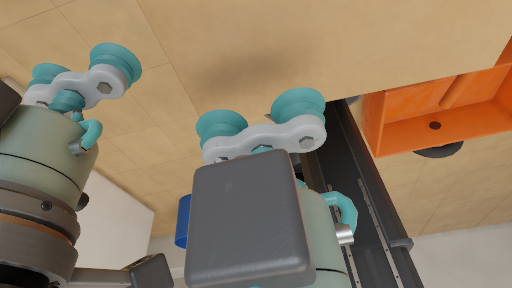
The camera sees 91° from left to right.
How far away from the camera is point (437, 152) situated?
57.37 inches

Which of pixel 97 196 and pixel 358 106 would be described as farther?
pixel 97 196

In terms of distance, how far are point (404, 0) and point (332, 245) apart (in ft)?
0.46

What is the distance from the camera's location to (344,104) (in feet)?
3.17

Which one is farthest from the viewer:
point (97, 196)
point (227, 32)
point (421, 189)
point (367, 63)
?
point (421, 189)

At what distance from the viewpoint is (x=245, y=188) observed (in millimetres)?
71

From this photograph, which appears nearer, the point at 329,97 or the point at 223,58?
the point at 223,58

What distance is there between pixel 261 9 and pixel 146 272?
16.7 centimetres

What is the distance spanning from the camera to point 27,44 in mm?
1091

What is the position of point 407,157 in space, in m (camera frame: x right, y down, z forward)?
(1.187, 0.106, 1.963)

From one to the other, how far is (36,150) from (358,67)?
18.7 centimetres

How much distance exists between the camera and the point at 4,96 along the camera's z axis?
10.9 cm

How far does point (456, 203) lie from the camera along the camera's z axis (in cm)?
270.1

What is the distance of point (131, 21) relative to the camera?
3.439 ft

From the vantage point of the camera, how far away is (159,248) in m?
2.74

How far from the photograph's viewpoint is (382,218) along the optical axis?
66.9 centimetres

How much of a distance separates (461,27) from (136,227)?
2.31 meters

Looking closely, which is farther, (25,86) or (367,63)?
(25,86)

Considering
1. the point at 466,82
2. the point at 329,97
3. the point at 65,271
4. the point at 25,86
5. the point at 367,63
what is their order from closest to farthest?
1. the point at 65,271
2. the point at 367,63
3. the point at 329,97
4. the point at 466,82
5. the point at 25,86

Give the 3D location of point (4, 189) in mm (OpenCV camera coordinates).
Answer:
(-93, 17, 92)

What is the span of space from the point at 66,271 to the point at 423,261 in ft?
13.62

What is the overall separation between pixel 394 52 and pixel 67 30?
1326 mm

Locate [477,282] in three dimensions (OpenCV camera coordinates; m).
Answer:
(2.644, 1.653, 2.991)
